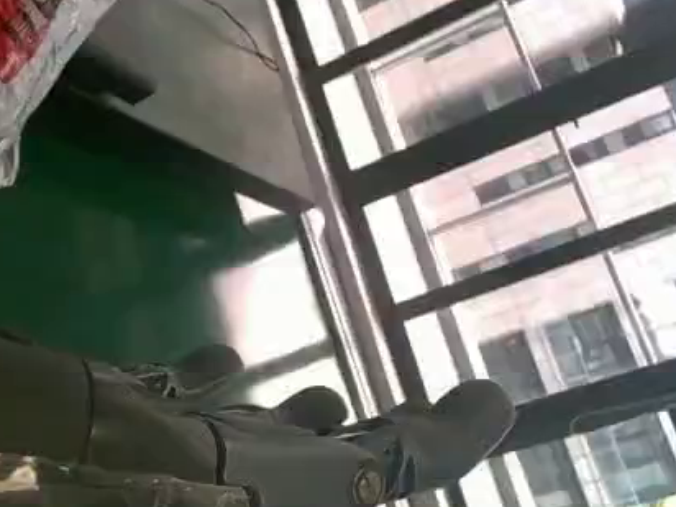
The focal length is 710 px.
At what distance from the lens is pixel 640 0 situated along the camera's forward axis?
10.261 feet

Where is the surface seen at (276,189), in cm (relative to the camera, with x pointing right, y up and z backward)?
(-7.3, 7.6, -83.3)

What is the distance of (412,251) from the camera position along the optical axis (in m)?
3.407

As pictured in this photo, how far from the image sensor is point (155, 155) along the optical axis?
656 millimetres

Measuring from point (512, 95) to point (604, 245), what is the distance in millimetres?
811

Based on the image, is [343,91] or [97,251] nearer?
[97,251]

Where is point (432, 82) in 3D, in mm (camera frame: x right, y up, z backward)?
(462, 843, -3475)

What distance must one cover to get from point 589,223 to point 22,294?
2.959 m

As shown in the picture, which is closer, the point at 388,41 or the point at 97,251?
the point at 97,251

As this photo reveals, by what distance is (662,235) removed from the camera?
3010 mm

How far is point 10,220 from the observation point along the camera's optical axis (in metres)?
0.475

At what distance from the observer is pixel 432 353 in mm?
3344

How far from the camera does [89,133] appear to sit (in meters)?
0.588

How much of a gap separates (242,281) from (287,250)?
0.151 m

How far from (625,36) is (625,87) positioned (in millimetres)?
259

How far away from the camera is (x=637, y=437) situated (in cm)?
306.2

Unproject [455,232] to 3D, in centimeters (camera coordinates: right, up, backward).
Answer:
(54.6, 10.3, -333.8)

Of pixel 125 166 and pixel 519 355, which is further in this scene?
pixel 519 355

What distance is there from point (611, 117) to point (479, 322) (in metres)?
1.078

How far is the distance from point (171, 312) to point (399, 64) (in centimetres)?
313.8

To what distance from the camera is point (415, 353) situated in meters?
3.372
